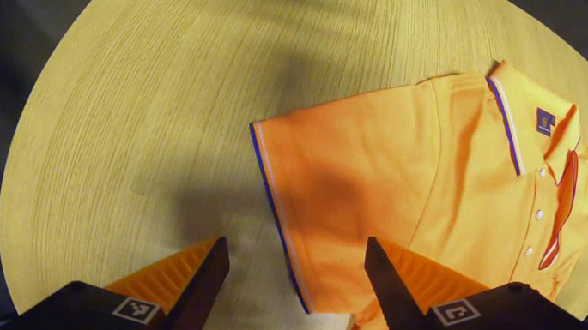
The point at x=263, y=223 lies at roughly 17.4 centimeters from the camera.
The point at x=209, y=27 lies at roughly 17.9 centimeters from the camera.
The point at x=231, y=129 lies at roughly 17.6 centimeters from the camera.
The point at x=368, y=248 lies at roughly 15.5 centimeters from the camera.
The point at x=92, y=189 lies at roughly 16.4 centimeters from the camera.
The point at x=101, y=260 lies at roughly 16.1 centimeters from the camera.
